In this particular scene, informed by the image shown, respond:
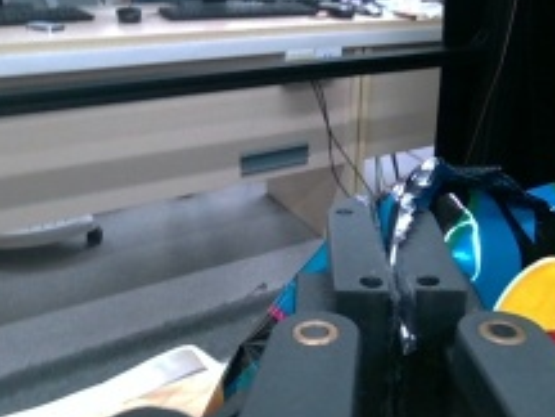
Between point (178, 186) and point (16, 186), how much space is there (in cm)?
37.7

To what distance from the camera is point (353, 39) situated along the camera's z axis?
4.961ft

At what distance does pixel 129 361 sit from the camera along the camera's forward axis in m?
1.43

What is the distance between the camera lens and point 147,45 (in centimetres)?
126.5

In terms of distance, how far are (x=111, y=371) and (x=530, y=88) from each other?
1.28 m

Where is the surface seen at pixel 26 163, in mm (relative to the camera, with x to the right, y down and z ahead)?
(-560, -101, 1295)

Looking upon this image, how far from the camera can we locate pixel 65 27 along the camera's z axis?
1.33 metres

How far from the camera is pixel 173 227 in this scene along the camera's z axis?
2.05 metres

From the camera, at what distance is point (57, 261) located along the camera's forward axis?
1.85 metres

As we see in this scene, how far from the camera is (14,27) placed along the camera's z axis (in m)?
1.34

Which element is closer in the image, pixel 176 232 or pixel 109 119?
pixel 109 119

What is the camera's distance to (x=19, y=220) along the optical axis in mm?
1334

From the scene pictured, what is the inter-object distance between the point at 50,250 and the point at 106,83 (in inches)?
43.95

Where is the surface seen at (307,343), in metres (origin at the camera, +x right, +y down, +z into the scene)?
(0.004, 0.017, 0.070)

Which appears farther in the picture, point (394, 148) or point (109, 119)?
point (394, 148)

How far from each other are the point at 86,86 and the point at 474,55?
92.1 cm

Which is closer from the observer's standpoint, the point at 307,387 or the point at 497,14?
the point at 307,387

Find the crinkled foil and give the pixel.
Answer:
(528, 276)
